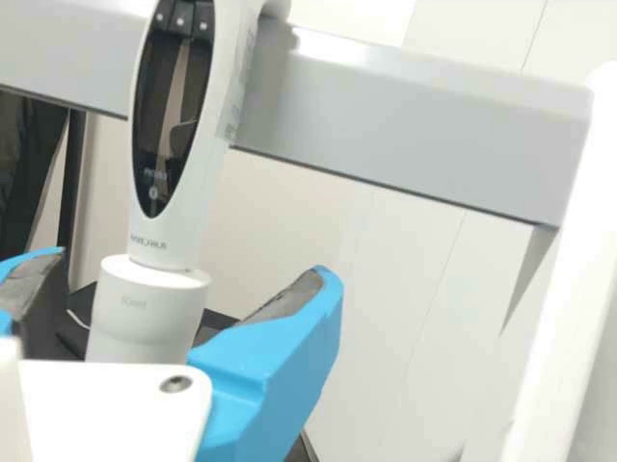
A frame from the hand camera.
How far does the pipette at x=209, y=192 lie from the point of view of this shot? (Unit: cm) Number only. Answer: 14.4
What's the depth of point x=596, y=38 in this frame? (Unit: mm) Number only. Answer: 224
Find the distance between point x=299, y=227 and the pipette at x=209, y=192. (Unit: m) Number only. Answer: 0.835
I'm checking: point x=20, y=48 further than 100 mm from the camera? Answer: Yes
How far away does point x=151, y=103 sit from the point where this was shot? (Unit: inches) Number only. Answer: 5.1
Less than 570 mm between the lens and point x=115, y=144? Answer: No
